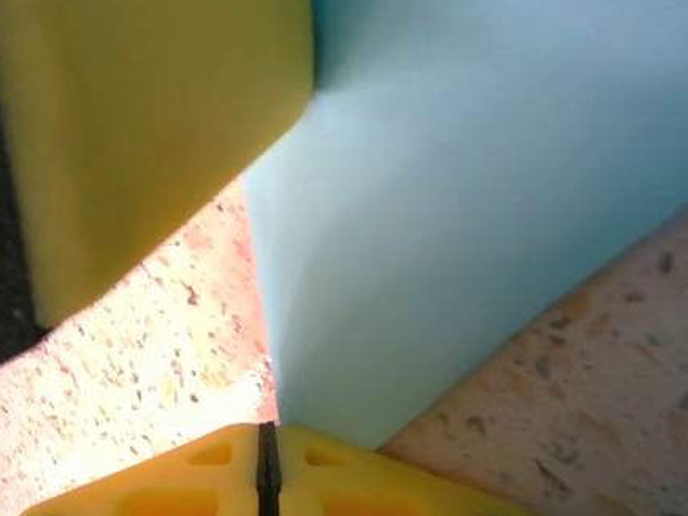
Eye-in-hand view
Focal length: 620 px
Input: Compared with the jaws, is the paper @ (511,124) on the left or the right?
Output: right
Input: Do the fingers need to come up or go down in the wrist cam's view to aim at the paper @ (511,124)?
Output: up
